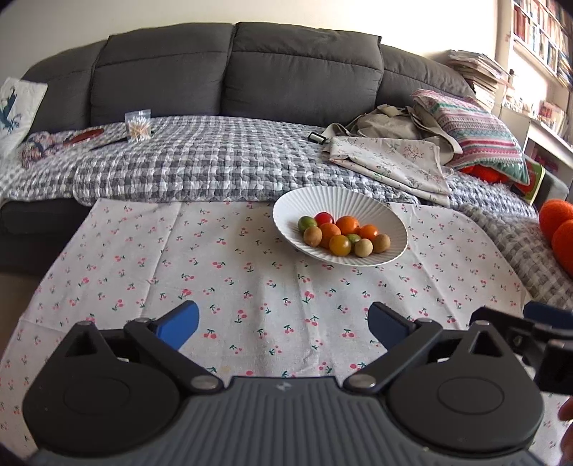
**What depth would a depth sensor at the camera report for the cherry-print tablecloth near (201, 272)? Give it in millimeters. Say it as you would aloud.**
Three hundred forty-three millimetres.

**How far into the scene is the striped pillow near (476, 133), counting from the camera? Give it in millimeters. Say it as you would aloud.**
Five hundred ninety-seven millimetres.

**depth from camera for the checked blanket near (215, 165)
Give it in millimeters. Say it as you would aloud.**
Four hundred ninety-one millimetres.

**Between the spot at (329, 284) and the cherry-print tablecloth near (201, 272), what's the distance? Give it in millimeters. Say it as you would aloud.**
One hundred seventy-one millimetres.

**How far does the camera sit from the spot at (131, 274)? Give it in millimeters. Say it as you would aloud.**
Three hundred twenty-one millimetres.

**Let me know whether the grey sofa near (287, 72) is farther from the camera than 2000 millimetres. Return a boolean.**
False

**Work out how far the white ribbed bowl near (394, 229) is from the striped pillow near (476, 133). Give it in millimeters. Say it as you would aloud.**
Five hundred forty millimetres.

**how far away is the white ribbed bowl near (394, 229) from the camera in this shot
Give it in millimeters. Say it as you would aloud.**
Four hundred nine millimetres.

